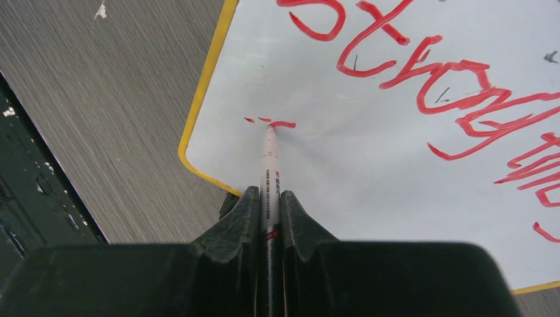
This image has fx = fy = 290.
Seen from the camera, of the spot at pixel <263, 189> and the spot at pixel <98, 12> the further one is the spot at pixel <98, 12>.
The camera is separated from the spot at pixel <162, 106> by 26 centimetres.
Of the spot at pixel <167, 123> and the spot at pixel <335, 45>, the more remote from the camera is the spot at pixel <167, 123>.
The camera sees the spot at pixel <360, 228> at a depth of 23 centimetres.
